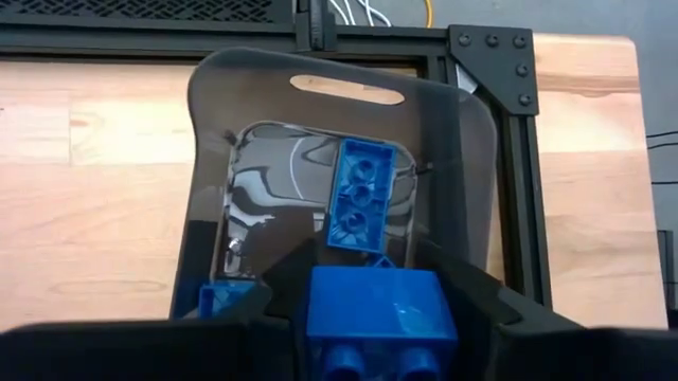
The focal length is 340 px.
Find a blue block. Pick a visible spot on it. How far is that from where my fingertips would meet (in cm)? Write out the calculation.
Where the fingertips would meet: pixel (373, 250), depth ≈ 10.9 cm
Blue block: pixel (366, 160), depth ≈ 20.1 cm
Forward = object depth − fingertip depth = 20.1 − 10.9 = 9.2 cm
Right of the fingertips ≈ 0.4 cm
Down from the fingertips ≈ -3.7 cm
Distance = √(forward² + right² + down²) = √(9.2² + 0.4² + (-3.7)²) = 9.9 cm
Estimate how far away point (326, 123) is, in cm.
20.3
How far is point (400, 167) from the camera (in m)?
0.210
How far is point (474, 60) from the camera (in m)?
0.222
